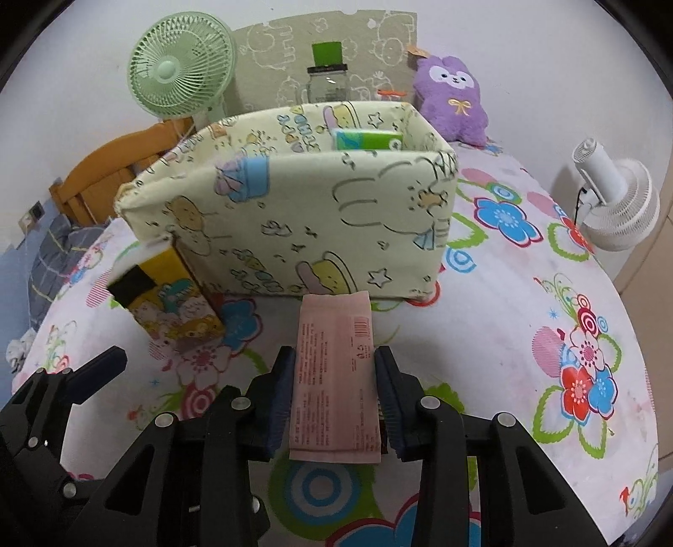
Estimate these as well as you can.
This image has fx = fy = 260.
est. distance the spot at <181, 436> to the spot at <284, 271> (cm) ... 10.6
distance camera to the spot at <330, 249> (cm) ... 13.4
the spot at <174, 315> or the spot at <344, 414> nearer camera ... spot at <344, 414>
range to the spot at <181, 436> (cm) ... 6.1
